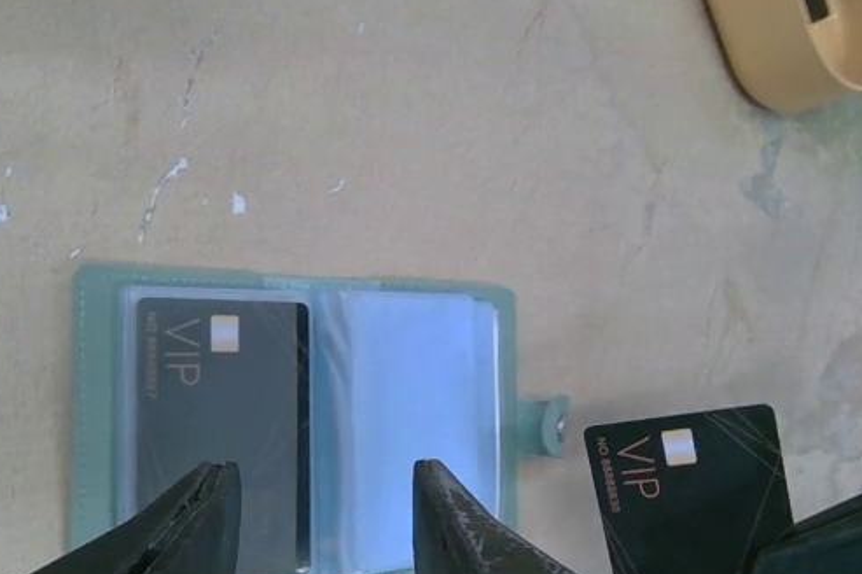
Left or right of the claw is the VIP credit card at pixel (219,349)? Left.
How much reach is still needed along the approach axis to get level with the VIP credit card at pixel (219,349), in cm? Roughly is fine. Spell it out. Seven centimetres.
